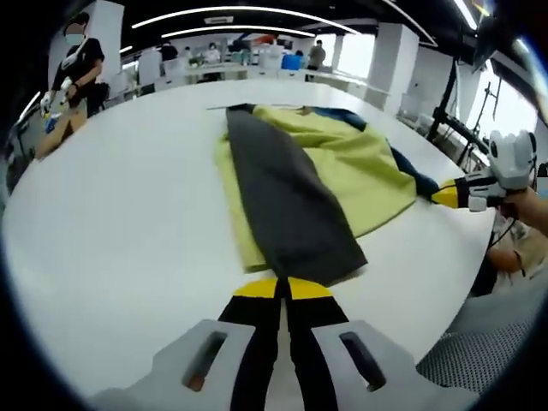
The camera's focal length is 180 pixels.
Input: What depth does the camera see the table at 128,230 at?
Output: In this image, the depth of the table at 128,230 is roughly 141 millimetres.
Input: depth of point 212,209
Output: In this image, the depth of point 212,209 is roughly 172 millimetres.
Input: Let me know how far beyond point 233,324 point 377,226 sits along the viewing direction.
Output: Compared with point 233,324, point 377,226 is farther from the lens by 113 millimetres.
Input: Checking: how far is point 276,252 from my camera right now?
Output: Seen from the camera, point 276,252 lies at a depth of 136 millimetres.
Input: Depth reading at point 238,138?
Output: The scene depth at point 238,138 is 250 millimetres.
Input: point 290,342 further than 200 millimetres from cam
True or false?
Output: False.
Input: Depth to point 161,72, please.
Output: The estimated depth of point 161,72 from the camera is 1451 millimetres.
